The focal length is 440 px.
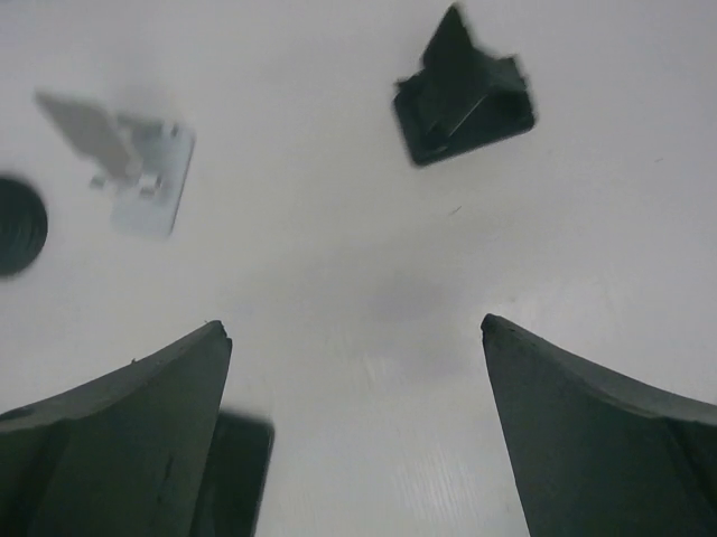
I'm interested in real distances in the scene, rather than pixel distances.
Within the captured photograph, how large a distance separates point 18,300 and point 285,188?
1.001 feet

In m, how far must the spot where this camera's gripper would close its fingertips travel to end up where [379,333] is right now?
0.24

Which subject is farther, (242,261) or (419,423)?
(242,261)

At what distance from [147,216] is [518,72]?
36.6 cm

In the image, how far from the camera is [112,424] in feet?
0.26

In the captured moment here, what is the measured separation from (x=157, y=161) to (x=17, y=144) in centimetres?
16.8

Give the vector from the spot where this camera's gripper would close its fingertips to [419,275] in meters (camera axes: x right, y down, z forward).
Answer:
(0.054, -0.017, 0.239)

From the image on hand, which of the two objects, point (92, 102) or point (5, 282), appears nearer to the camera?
point (92, 102)

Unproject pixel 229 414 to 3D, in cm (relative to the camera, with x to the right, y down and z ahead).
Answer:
(-12.0, 12.9, 40.0)

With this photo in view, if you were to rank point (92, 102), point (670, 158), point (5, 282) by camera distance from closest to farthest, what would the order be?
1. point (92, 102)
2. point (670, 158)
3. point (5, 282)

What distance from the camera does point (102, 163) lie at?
0.38m

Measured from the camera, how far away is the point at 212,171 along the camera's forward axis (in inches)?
16.76

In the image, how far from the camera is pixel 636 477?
0.218ft

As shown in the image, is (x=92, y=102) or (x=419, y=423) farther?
(x=419, y=423)

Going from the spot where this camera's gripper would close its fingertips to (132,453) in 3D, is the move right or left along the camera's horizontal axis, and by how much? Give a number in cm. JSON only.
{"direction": "left", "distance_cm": 4.4}

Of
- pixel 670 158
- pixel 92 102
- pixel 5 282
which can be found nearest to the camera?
pixel 92 102

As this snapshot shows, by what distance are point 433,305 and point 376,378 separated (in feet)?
0.27

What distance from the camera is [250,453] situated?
0.39m

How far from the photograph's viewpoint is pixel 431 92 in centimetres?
33.6

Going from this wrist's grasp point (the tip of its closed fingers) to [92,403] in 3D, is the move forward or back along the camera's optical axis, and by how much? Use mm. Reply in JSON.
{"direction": "back", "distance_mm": 70}

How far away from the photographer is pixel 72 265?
44.1 centimetres

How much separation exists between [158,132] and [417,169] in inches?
10.32

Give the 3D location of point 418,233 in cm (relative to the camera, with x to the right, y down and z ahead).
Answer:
(5.2, -3.7, 39.1)

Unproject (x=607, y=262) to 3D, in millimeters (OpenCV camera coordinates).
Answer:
(208, -10, 365)

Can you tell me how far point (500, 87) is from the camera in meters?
0.30

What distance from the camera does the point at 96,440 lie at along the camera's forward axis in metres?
0.07

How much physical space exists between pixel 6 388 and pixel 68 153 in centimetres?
25.0
